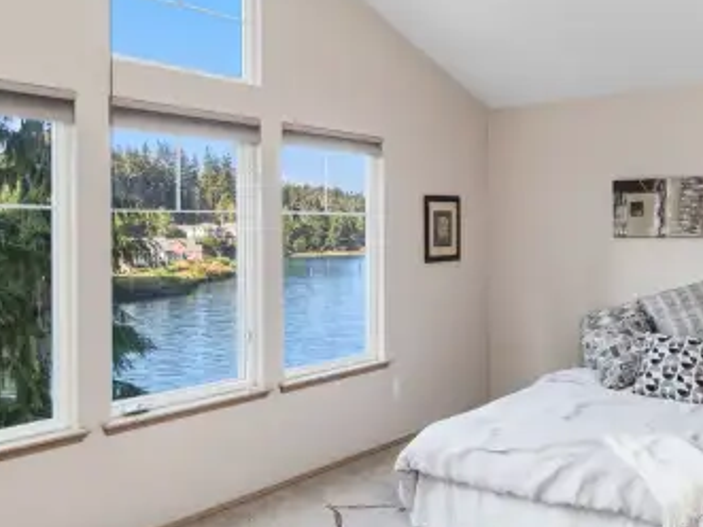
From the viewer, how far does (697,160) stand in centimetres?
462

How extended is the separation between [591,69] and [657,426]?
7.87 ft

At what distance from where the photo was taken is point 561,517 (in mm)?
3016

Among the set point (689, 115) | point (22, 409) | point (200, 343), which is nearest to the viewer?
point (22, 409)

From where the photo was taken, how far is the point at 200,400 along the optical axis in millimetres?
3864

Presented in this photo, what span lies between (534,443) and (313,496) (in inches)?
52.0

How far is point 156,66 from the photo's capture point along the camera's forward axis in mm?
3613

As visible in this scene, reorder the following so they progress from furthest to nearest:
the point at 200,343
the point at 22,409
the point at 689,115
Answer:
the point at 689,115 → the point at 200,343 → the point at 22,409

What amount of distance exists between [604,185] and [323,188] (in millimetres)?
1969

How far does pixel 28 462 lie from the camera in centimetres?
320

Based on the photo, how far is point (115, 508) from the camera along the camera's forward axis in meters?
3.49

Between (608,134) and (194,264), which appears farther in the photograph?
(608,134)

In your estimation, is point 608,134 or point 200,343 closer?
point 200,343

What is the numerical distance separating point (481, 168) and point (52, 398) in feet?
11.2

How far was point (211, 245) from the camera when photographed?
3962 mm

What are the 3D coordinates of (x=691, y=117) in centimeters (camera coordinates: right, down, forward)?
(218, -93, 464)

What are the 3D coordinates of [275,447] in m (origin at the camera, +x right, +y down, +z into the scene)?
(-0.40, 0.98, 4.17)

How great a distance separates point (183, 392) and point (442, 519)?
1414 millimetres

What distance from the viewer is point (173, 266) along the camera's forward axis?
3807mm

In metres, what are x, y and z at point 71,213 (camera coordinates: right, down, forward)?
(-1.18, -0.22, 3.35)

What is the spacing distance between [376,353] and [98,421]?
190 centimetres

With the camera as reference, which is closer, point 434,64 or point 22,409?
point 22,409

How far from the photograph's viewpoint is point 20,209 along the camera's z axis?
3.26m
